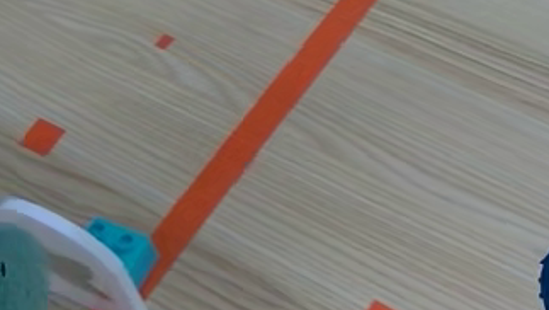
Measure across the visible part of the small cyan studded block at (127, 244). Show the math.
True size: about 3.2 cm
Opposite edges: (104, 218), (148, 268)
Size in pixels = sqrt((148 - 104)^2 + (268 - 218)^2) = 67 px
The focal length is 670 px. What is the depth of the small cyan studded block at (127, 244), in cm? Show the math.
Distance = focal length * true size / size in pixels = 670 * 3.2 / 67 = 32.0 cm
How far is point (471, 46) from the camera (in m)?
0.392
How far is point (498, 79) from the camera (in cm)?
38.1
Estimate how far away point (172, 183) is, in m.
0.352
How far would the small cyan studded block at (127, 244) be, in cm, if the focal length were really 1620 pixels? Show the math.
Distance = focal length * true size / size in pixels = 1620 * 3.2 / 67 = 77.4 cm
